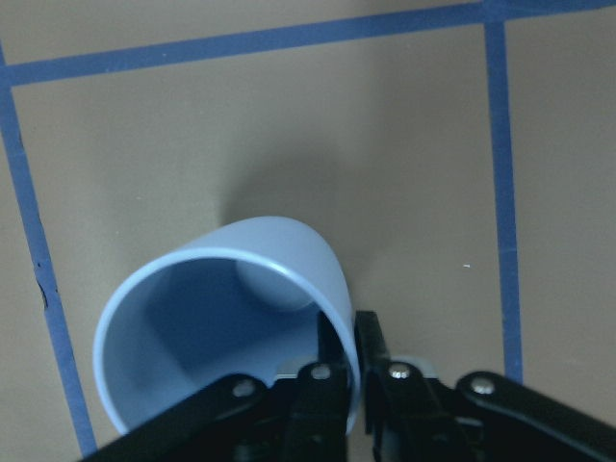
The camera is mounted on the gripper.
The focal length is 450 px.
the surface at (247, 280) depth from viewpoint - 8.9 inches.
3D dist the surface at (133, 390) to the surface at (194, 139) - 4.5 inches.
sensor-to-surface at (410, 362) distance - 4.7 inches.
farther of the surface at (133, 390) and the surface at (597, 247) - The surface at (597, 247).
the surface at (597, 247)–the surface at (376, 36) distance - 5.8 inches.
